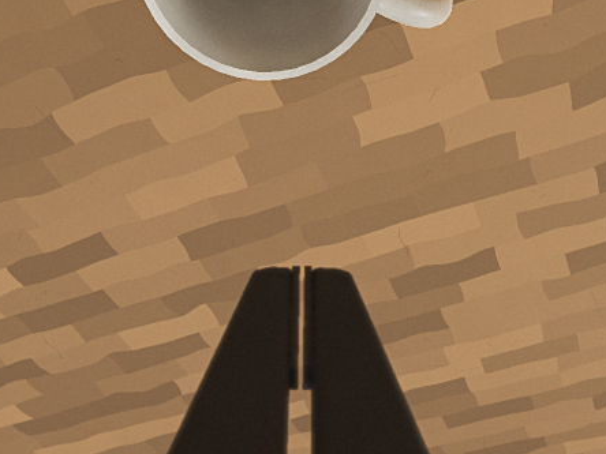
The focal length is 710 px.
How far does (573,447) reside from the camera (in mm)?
580

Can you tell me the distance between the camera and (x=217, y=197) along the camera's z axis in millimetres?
400

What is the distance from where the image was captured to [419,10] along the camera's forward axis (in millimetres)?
236

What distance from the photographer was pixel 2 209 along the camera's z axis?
402 millimetres

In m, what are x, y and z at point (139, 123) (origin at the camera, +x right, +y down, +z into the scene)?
(-0.084, -0.053, 0.367)

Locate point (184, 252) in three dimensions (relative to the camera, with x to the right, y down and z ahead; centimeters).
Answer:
(-7.1, 1.6, 42.7)

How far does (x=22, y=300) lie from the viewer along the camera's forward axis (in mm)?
452

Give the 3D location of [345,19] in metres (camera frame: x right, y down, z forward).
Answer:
(0.014, -0.068, 0.235)

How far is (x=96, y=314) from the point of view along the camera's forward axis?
461 millimetres

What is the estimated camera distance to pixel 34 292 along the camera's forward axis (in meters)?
0.447

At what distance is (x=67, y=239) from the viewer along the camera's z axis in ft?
1.372

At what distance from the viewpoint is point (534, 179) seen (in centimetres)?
39.6
